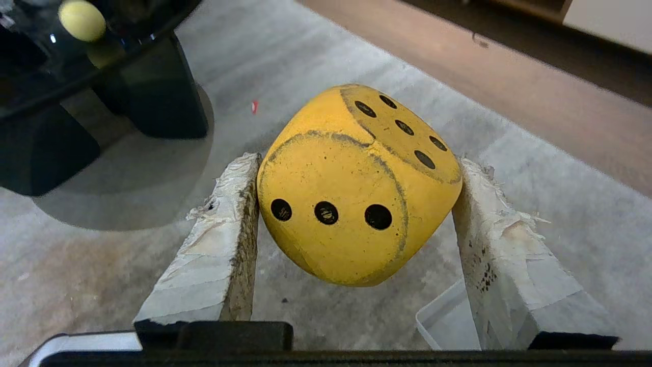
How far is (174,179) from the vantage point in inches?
37.33

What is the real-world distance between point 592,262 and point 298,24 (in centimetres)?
129.2

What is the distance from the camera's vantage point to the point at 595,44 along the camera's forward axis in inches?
43.08

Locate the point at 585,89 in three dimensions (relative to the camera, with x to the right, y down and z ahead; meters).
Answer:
(0.787, -0.293, 0.984)

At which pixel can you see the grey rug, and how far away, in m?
(316,67), 1.192 m

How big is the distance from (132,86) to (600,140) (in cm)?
127.0

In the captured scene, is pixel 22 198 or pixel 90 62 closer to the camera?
pixel 90 62

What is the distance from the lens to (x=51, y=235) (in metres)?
0.882

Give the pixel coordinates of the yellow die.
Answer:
[356,189]

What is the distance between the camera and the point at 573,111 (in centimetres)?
94.0

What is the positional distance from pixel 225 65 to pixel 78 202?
0.689 meters

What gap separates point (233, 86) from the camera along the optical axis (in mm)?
1176

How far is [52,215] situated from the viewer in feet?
3.024

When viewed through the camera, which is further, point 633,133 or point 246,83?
point 246,83

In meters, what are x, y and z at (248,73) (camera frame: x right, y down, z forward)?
(-0.291, -0.415, 1.212)

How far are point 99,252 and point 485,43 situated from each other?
4.537ft

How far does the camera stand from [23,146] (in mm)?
859

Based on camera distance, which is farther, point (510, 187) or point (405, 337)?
point (510, 187)

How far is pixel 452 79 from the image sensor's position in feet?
3.554
